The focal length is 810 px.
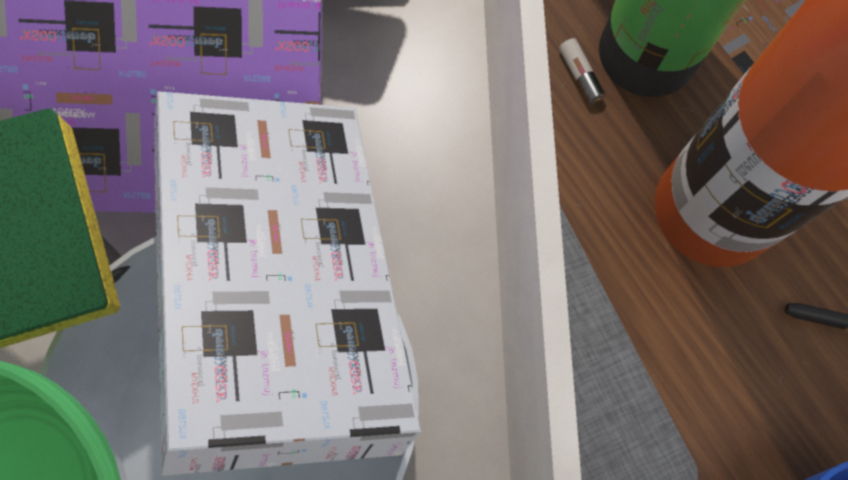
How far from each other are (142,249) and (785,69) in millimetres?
341

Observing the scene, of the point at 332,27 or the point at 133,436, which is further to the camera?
the point at 332,27

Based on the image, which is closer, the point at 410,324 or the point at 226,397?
the point at 226,397

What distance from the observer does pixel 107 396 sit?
0.503m

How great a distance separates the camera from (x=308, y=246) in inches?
15.74

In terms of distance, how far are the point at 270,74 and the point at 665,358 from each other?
1.052 ft

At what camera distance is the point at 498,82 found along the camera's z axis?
538 mm

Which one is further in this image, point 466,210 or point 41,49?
point 466,210

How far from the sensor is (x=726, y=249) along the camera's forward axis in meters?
0.530

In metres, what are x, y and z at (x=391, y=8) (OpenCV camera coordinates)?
(-0.025, -0.178, 0.619)

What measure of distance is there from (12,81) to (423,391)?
31.9cm

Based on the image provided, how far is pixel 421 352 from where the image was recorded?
544 mm

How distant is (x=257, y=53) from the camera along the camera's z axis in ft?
1.612

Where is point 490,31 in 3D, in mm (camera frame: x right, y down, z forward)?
(48, -150, 580)

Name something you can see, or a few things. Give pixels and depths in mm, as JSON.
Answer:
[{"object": "battery", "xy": [582, 71], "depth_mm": 594}]

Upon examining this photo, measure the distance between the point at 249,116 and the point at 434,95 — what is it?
197 millimetres

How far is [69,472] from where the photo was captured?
1.290ft

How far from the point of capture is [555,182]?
40.2 centimetres
